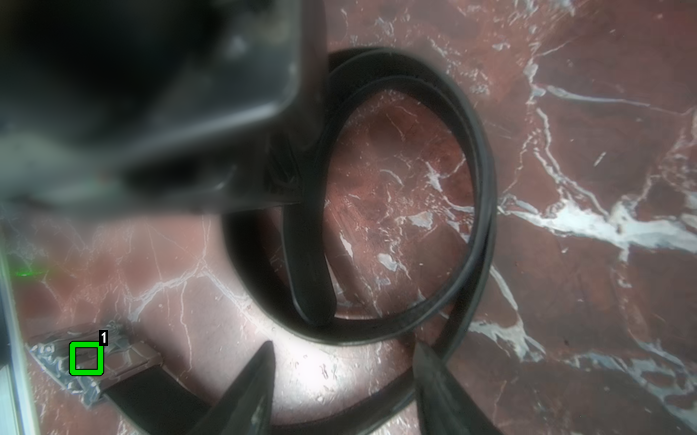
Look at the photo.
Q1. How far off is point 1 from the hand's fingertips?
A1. around 19.3 centimeters

